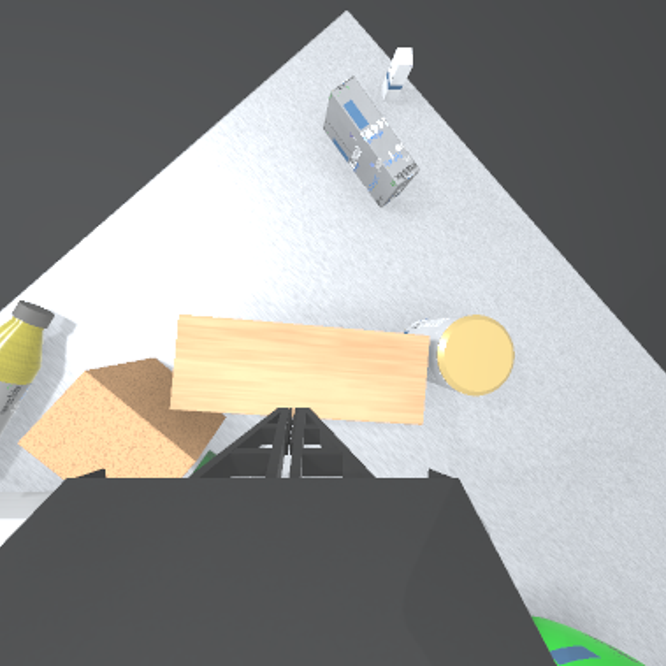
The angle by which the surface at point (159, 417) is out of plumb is 0°.
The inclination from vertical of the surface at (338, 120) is 1°.
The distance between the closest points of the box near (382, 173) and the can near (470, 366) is 0.128 m.
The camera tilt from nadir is 7°.
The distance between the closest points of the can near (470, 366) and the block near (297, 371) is 0.009 m.
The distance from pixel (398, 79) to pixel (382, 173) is 0.106 m.
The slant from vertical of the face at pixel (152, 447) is 90°.
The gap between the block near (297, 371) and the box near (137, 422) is 0.008 m.
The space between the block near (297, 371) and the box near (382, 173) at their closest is 0.135 m.
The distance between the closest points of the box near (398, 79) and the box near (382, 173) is 0.047 m.
